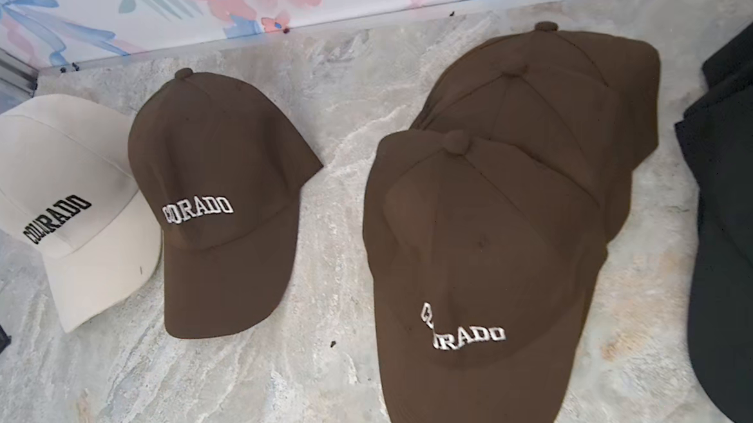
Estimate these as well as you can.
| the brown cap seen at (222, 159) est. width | 14.3 cm |
